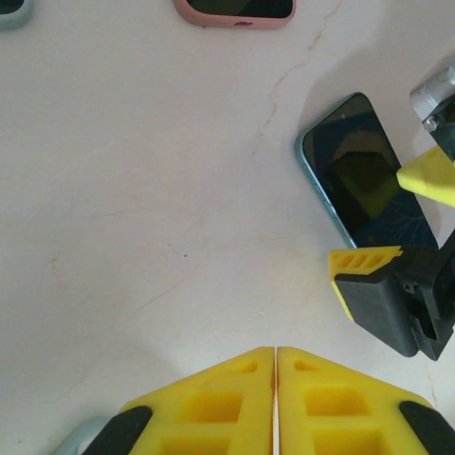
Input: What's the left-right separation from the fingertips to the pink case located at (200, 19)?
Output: 3.9 cm to the left.
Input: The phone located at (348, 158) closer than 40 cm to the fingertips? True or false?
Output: True.
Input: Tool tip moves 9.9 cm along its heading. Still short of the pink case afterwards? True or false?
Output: True.
